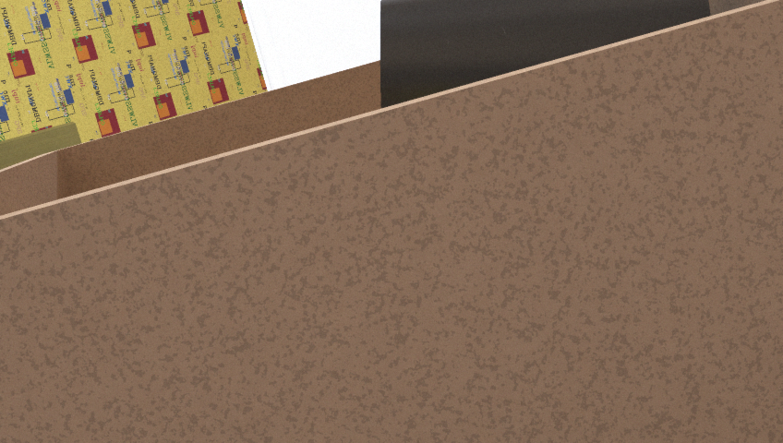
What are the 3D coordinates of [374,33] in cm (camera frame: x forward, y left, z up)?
(225.8, 3.0, 32.7)

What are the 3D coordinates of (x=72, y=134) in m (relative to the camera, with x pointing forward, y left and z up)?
(2.203, 0.541, 0.148)

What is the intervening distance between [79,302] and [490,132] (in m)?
0.056

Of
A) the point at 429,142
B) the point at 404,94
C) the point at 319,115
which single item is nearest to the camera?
the point at 429,142

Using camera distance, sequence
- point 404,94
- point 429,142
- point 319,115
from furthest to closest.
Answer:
point 319,115 → point 404,94 → point 429,142

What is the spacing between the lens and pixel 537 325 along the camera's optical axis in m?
0.167

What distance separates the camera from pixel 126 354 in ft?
0.538

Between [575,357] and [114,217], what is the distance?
0.202 ft

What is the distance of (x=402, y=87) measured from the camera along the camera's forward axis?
0.396 meters

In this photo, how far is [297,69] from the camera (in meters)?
2.256

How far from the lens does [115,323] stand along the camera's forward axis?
163 mm

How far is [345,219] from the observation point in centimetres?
16.4

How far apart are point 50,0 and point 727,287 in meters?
4.056

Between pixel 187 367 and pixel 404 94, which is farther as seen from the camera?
pixel 404 94

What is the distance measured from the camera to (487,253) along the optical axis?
0.166 metres

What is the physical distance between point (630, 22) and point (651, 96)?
0.231 meters

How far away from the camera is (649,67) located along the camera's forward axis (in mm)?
164

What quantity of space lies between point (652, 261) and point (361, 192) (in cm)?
3.9

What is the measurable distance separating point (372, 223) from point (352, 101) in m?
0.372

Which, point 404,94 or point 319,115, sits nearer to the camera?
point 404,94

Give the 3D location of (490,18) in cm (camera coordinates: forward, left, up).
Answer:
(39.6, -3.0, 6.2)

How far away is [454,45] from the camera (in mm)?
395
